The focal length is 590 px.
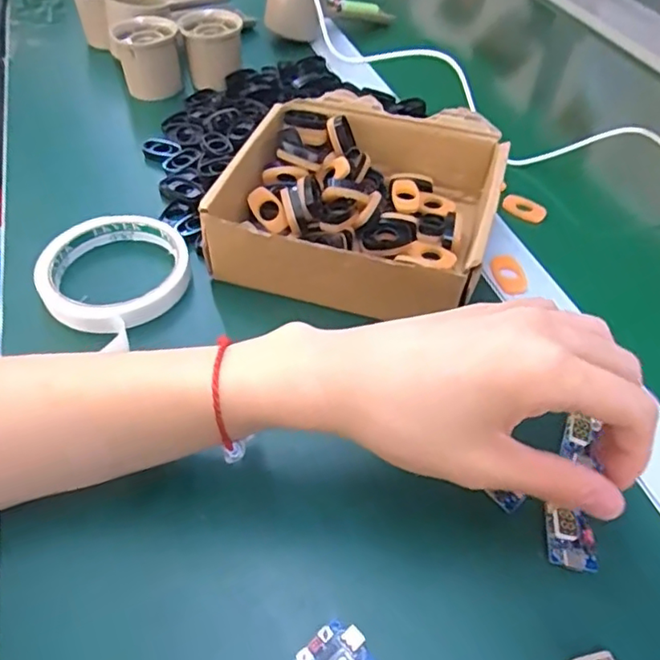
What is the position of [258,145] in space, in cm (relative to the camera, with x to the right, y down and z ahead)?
(-4.8, -12.4, 39.6)

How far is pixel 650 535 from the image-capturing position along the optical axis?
0.880 ft

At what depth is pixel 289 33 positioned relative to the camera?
1.981 ft

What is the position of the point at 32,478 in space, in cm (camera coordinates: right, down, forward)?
(-12.8, 6.4, 25.2)

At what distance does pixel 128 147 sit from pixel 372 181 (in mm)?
243

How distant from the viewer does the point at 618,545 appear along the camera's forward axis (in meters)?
0.269

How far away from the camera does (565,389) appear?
0.704 feet

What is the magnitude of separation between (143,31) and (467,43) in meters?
1.810

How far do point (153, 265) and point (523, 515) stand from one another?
11.00 inches

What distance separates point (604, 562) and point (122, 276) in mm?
327

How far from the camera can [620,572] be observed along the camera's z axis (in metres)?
0.263

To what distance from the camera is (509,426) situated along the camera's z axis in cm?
22.5

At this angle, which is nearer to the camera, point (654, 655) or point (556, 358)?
point (556, 358)

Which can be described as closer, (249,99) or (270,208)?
(270,208)

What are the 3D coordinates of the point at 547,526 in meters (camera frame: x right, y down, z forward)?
(0.102, 0.092, 0.276)

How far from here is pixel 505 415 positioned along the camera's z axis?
22.0 cm

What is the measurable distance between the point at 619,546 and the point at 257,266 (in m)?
0.242

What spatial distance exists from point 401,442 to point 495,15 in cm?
211.1

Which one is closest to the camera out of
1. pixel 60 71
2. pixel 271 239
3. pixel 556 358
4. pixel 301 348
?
pixel 556 358

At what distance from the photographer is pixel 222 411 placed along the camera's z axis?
0.766ft

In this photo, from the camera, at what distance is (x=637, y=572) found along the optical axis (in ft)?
0.859

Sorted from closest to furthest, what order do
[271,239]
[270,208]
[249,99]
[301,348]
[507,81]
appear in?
[301,348], [271,239], [270,208], [249,99], [507,81]
